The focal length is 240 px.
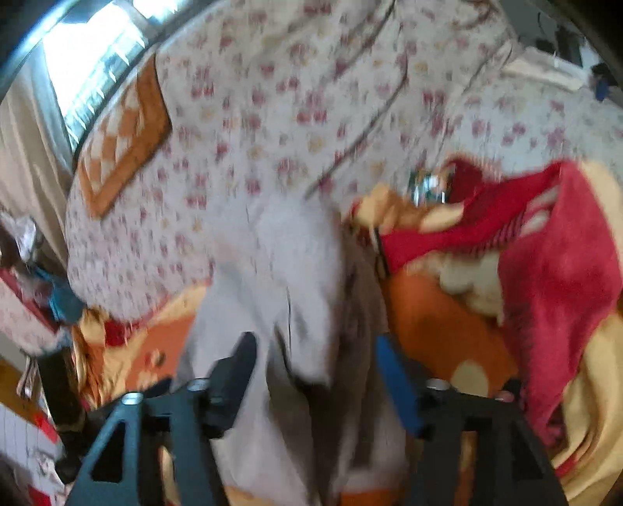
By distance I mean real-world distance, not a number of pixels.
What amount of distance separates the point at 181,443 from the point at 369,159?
1.179 ft

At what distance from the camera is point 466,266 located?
188 mm

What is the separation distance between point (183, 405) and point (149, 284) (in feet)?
1.844

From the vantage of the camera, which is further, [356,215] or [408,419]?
[356,215]

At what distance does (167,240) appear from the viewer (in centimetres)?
43.5

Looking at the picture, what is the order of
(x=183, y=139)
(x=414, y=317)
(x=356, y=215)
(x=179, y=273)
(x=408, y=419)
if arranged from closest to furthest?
(x=408, y=419) < (x=414, y=317) < (x=356, y=215) < (x=183, y=139) < (x=179, y=273)

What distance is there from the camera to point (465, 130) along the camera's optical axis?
0.229 m

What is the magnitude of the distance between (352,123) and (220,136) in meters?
0.230

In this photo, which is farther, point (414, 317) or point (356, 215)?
point (356, 215)

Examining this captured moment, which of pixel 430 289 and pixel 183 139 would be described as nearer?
pixel 430 289

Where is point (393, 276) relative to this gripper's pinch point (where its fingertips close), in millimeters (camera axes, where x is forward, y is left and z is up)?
(99, -78, 35)

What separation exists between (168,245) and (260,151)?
27.7 centimetres

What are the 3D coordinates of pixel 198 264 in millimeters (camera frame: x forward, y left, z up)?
(437, 228, 23)

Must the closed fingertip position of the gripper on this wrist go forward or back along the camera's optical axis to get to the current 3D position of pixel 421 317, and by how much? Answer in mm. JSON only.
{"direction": "forward", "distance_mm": 57}

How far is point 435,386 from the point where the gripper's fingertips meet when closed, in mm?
73

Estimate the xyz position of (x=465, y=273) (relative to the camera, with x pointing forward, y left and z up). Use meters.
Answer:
(0.185, -0.136, 0.003)

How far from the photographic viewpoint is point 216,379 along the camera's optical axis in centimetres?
7.6

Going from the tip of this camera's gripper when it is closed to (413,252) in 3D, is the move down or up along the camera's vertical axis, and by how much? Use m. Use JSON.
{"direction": "up", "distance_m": 0.061}

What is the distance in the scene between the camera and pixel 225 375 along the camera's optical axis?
0.256 feet

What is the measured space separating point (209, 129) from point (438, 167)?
382 mm

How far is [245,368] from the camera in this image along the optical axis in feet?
0.304

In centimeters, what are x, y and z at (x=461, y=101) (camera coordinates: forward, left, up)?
(23.7, -22.1, 26.2)

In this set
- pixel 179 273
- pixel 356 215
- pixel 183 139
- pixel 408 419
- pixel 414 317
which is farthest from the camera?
pixel 179 273

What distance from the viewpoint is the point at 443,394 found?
0.064 m

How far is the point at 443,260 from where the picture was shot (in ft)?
0.680

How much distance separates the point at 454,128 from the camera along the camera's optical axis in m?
0.249

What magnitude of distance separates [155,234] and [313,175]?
1.207 feet
